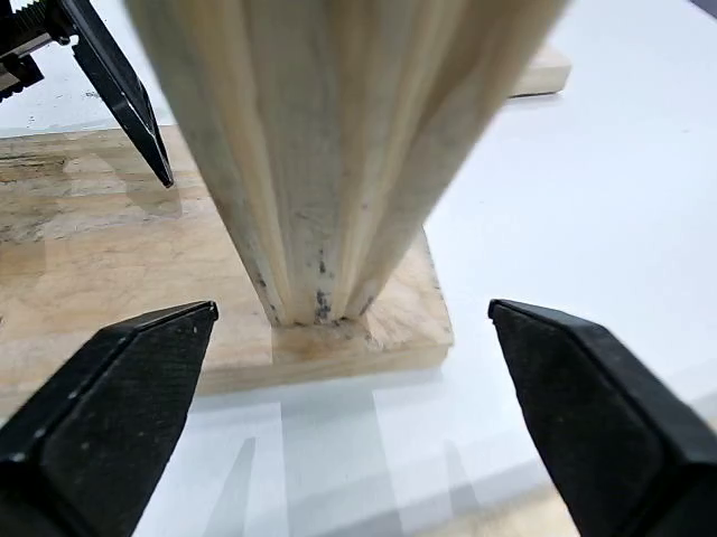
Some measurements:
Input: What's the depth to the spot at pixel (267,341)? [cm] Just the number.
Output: 13.1
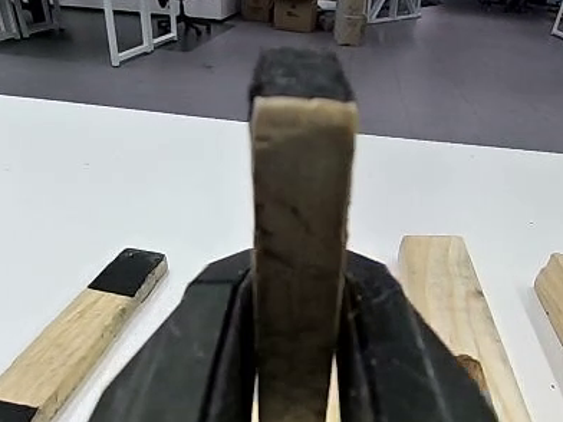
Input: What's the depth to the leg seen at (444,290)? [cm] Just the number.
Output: 20.5
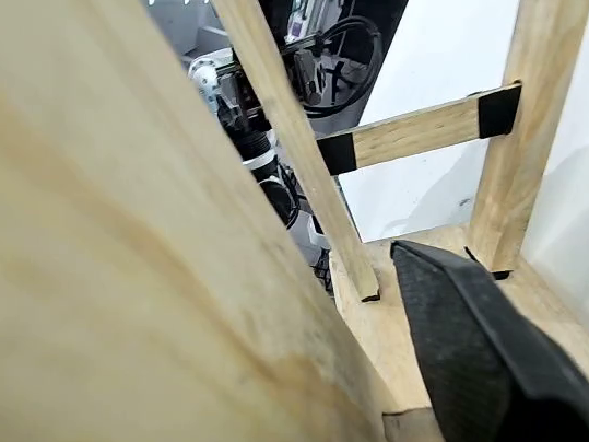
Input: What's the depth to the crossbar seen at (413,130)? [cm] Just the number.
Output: 19.5
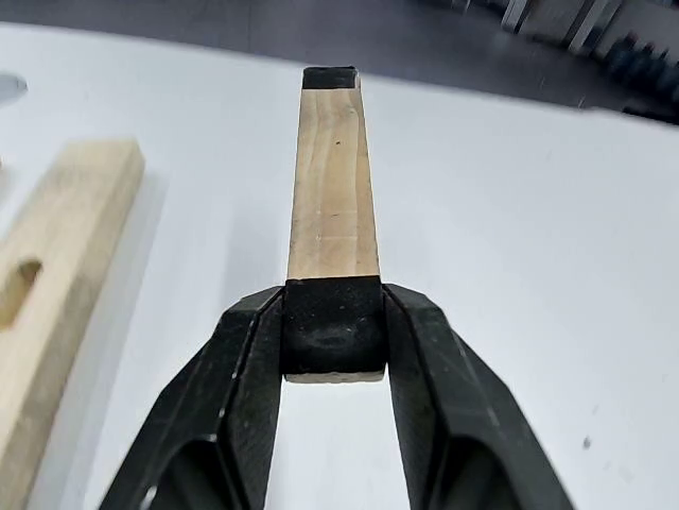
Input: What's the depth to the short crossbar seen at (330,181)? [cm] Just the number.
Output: 12.0
